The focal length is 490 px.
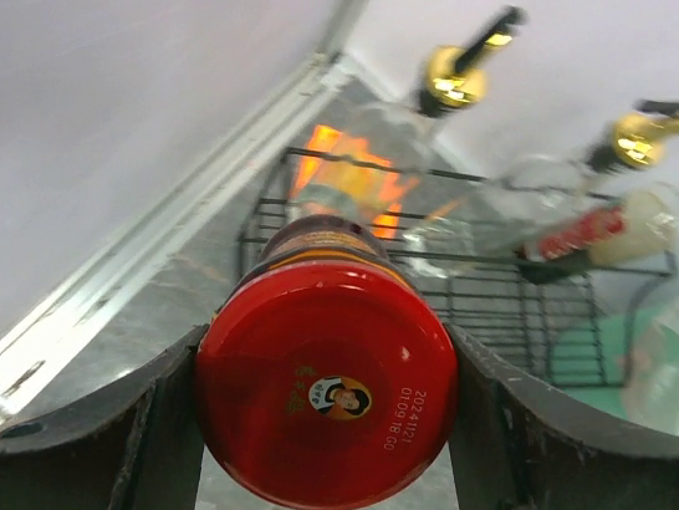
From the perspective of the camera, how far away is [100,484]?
0.222 ft

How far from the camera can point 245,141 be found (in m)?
0.685

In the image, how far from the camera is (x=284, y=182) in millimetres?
650

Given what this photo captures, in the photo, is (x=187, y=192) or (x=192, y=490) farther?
(x=187, y=192)

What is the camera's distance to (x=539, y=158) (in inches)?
14.21

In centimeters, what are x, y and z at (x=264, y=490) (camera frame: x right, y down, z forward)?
(-1.8, 5.8, 11.7)

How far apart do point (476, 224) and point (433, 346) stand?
322 millimetres

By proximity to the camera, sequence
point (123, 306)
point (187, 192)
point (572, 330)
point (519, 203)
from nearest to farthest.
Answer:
point (519, 203)
point (123, 306)
point (187, 192)
point (572, 330)

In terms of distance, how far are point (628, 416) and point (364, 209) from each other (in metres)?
0.401

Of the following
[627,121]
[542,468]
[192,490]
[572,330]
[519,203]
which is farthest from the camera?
[572,330]

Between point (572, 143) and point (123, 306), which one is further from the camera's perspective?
point (572, 143)

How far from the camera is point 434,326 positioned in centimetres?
11.5

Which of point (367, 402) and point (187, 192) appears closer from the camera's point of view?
point (367, 402)

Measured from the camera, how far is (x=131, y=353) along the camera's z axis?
1.760 ft

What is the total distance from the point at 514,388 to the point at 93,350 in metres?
0.533

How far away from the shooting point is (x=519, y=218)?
37.9 cm

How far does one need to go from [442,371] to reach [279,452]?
4.4cm

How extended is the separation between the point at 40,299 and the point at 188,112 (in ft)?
0.909

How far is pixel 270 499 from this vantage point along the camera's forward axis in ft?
0.386

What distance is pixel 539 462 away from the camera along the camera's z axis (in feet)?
0.237

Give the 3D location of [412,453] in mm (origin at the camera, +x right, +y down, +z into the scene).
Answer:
(18, 49, 117)

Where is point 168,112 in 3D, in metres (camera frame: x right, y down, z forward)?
(-0.168, -0.140, 0.481)

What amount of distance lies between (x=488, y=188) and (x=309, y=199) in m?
0.149
